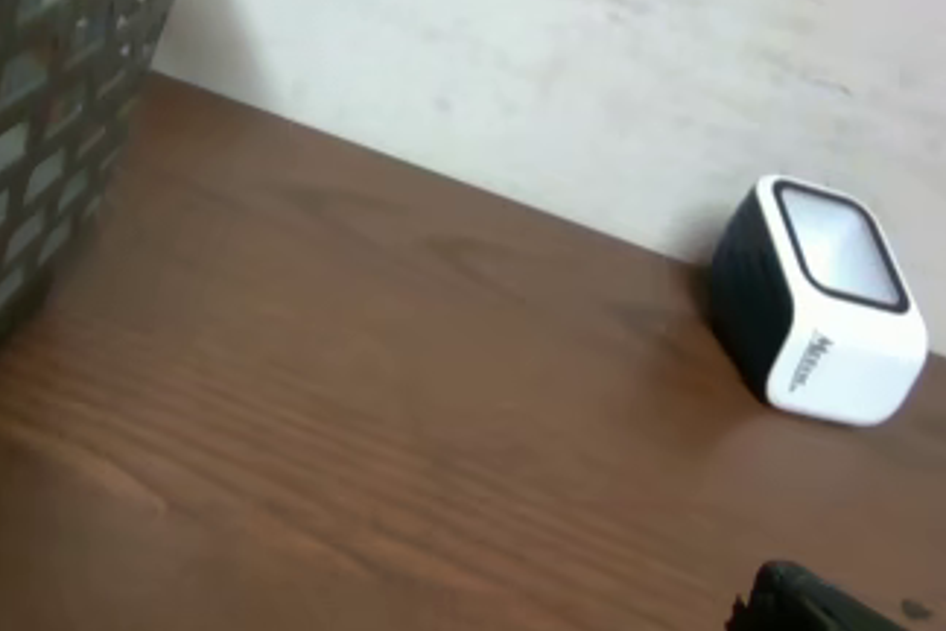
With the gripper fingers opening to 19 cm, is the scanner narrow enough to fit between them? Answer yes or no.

Yes

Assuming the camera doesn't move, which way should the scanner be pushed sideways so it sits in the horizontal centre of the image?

Left

